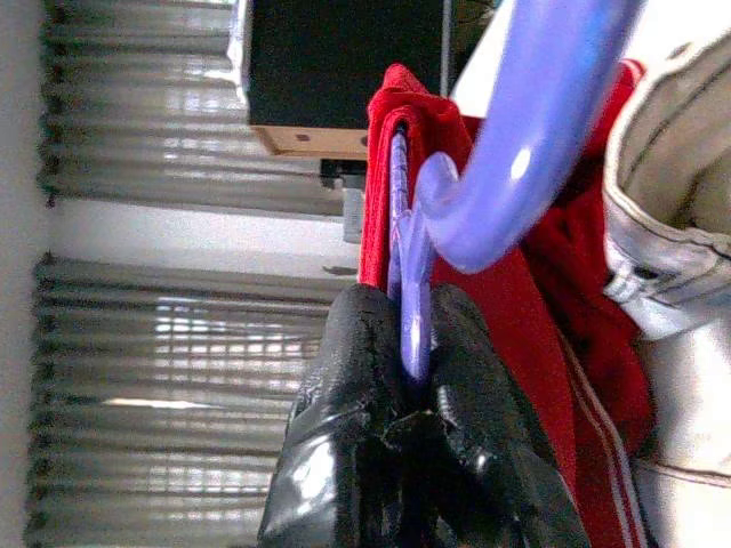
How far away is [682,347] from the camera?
0.17 meters

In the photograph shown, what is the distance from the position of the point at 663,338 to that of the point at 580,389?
0.04m

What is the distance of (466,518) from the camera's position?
56 millimetres

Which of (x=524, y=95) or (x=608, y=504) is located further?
(x=608, y=504)

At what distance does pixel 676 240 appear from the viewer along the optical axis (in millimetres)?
158

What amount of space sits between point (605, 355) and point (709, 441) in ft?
0.14

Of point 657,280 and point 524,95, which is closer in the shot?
point 524,95

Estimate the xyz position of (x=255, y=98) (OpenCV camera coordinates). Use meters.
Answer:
(-0.198, -0.312, 0.843)

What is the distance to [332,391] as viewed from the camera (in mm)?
62

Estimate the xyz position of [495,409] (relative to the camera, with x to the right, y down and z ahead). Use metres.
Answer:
(0.017, 0.018, 0.060)

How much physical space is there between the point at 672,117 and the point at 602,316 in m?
0.08

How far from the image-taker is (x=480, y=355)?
0.07 meters

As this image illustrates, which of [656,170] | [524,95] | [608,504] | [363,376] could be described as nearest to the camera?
[524,95]

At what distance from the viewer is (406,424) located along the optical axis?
5.8 centimetres

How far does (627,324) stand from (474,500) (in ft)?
0.55

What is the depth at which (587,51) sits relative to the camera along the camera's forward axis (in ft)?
0.12

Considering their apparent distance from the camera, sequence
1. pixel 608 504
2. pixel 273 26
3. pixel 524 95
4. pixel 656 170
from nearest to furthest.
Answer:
pixel 524 95
pixel 656 170
pixel 608 504
pixel 273 26

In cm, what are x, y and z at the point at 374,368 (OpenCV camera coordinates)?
(0.1, 1.3, 6.4)

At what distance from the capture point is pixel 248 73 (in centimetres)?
84.0

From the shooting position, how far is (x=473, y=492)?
5.4cm

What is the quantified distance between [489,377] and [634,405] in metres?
0.16

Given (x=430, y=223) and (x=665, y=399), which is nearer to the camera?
(x=430, y=223)

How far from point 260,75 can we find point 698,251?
0.82 metres
